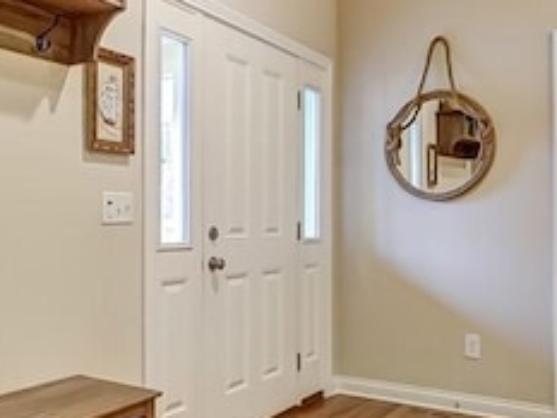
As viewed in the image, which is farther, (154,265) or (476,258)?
(476,258)

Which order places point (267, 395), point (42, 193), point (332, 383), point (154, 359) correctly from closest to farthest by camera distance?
point (42, 193), point (154, 359), point (267, 395), point (332, 383)

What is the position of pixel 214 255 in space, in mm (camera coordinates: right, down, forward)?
(-297, 216, 2924)

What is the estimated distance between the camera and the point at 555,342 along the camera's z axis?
339 centimetres

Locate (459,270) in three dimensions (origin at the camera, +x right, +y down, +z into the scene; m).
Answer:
(0.99, 0.35, 3.68)

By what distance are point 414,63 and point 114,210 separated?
219cm

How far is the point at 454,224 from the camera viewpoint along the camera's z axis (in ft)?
12.2

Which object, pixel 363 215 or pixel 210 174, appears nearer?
pixel 210 174

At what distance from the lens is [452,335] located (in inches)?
145

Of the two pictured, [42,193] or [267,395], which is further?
[267,395]

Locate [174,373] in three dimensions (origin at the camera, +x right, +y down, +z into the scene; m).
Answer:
(-0.44, 0.69, 2.66)

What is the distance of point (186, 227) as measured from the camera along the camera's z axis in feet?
9.08

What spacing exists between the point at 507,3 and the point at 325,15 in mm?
1003

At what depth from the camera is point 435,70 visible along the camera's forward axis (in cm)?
377

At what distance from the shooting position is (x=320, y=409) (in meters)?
3.62

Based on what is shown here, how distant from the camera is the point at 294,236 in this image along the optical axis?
11.8ft

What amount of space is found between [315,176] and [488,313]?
47.9 inches

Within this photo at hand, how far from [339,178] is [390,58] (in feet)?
2.50

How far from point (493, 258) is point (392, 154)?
2.64 feet

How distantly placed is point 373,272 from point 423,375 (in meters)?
0.66

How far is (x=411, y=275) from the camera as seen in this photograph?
3831 millimetres

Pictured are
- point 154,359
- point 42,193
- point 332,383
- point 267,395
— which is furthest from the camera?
point 332,383

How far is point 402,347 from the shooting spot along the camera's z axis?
3836 mm
